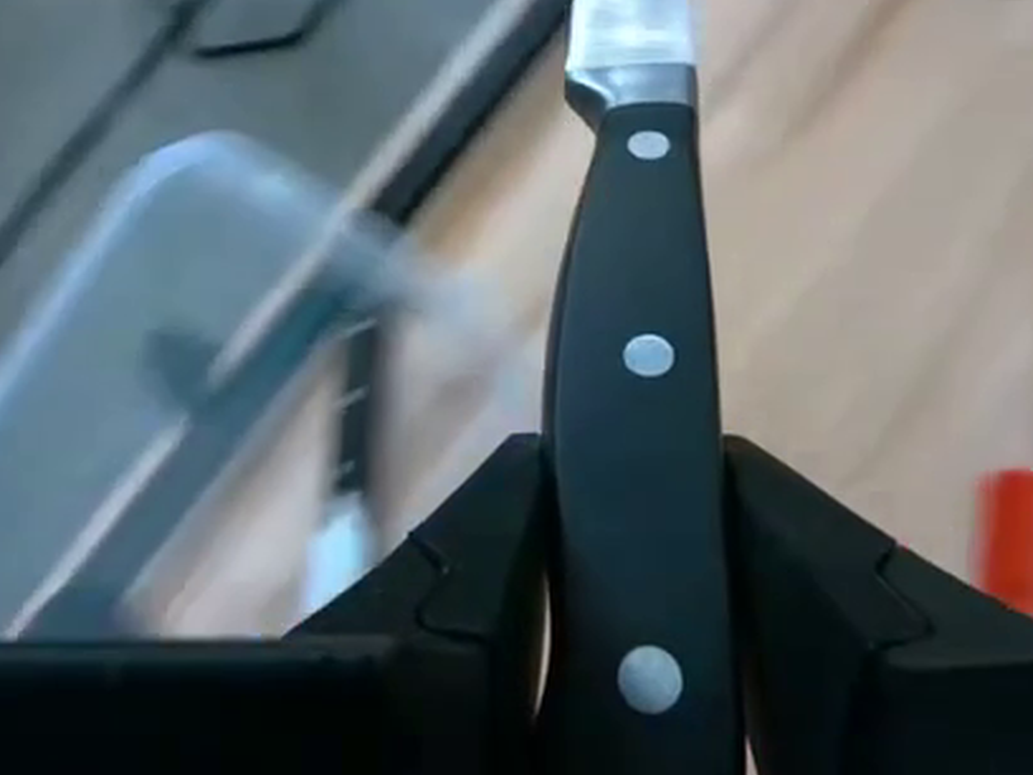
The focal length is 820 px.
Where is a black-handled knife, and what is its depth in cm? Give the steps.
Position in the image: (634, 264)
Opposite edges: (551, 341), (713, 338)
Apparent span = √((713 - 551)² + (341 - 338)²) = 162 px
Actual span ≈ 1.9 cm
Distance from the camera = focal length × actual span / apparent span = 820 × 1.9 / 162 = 9.6 cm
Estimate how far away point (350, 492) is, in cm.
39.1
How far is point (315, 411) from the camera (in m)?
0.432
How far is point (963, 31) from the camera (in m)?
0.387
